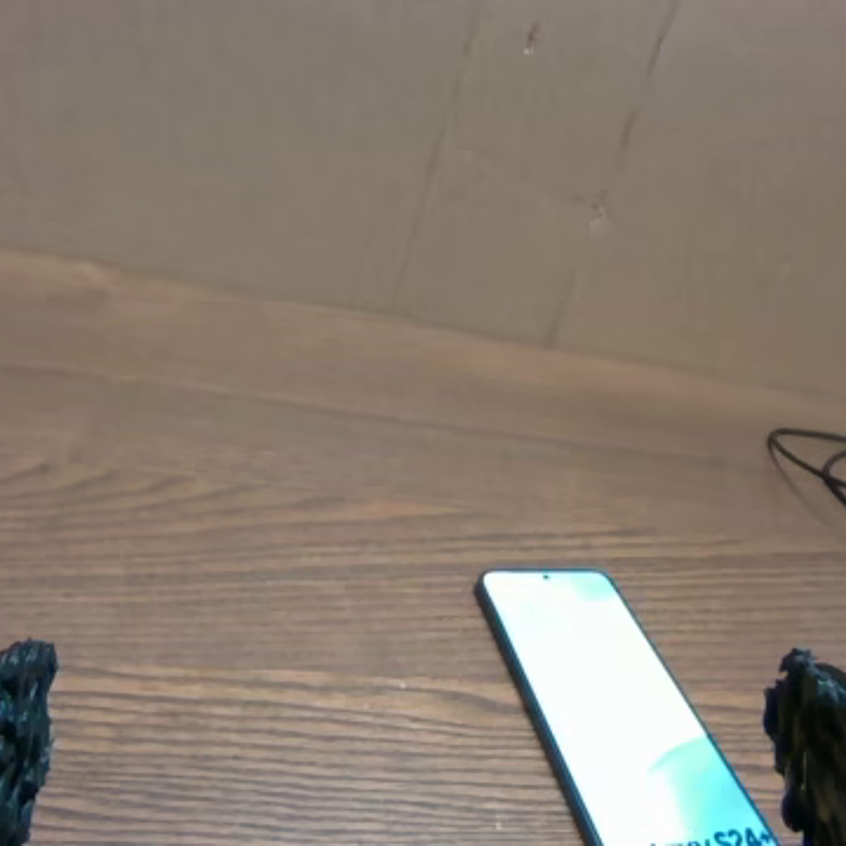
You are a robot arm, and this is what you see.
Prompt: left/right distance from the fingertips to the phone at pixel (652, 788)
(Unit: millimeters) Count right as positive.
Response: 88

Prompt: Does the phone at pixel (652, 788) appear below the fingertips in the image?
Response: yes

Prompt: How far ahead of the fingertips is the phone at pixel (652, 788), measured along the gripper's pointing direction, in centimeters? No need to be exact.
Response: 13

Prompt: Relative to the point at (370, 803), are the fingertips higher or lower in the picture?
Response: higher

